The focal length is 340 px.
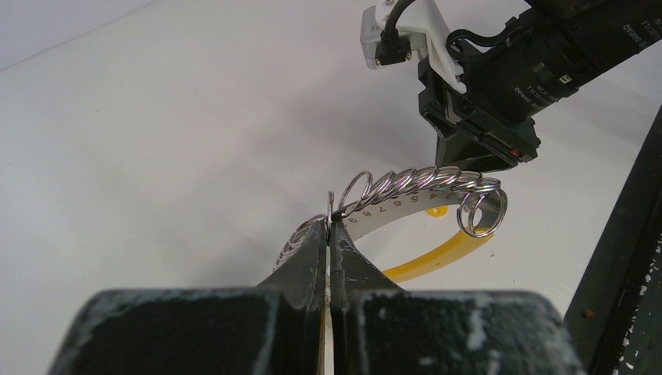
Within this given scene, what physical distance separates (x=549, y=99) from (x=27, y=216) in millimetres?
460

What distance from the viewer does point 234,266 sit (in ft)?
0.969

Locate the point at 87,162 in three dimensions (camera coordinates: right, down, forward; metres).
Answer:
(-0.267, -0.031, 0.361)

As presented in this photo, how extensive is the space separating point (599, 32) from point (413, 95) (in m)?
0.244

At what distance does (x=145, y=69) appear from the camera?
451 millimetres

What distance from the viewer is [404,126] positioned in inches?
15.31

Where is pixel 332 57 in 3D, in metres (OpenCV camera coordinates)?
(-0.002, -0.184, 0.466)

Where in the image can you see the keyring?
(414, 186)

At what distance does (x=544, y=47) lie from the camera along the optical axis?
0.202 meters

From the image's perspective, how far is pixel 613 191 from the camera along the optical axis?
1.117 ft

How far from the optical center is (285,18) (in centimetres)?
52.3

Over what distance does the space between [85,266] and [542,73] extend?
1.272ft

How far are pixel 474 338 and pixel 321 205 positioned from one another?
0.301 m

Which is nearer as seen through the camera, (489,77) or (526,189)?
(489,77)

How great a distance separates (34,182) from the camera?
34.6cm

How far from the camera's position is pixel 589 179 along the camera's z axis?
13.74 inches

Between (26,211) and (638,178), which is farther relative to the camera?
(638,178)

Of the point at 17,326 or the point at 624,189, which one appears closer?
the point at 17,326
